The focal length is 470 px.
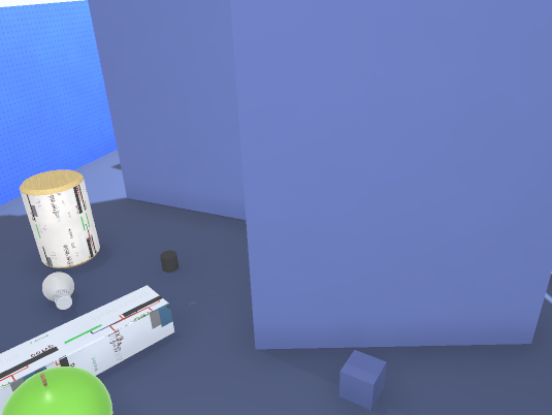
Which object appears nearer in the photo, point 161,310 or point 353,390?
point 353,390

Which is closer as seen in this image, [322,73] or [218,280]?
[322,73]

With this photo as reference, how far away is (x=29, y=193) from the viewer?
551 millimetres

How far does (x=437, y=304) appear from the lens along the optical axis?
16.93 inches

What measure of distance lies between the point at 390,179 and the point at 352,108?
66 millimetres

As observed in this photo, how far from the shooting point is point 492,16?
0.324 metres

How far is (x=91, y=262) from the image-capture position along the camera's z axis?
609mm

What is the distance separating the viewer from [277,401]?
39.8cm

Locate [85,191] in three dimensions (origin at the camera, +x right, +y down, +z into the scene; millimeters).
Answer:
(-241, -20, 592)

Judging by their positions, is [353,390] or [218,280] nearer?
[353,390]

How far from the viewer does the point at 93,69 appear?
936 millimetres

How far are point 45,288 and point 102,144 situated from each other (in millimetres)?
530

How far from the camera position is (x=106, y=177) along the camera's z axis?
882 mm

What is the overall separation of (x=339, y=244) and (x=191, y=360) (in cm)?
18.2

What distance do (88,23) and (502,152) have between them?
82.3 centimetres

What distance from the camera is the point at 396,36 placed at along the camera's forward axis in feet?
1.083

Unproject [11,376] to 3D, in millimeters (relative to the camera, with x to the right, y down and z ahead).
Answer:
(-219, 140, 382)
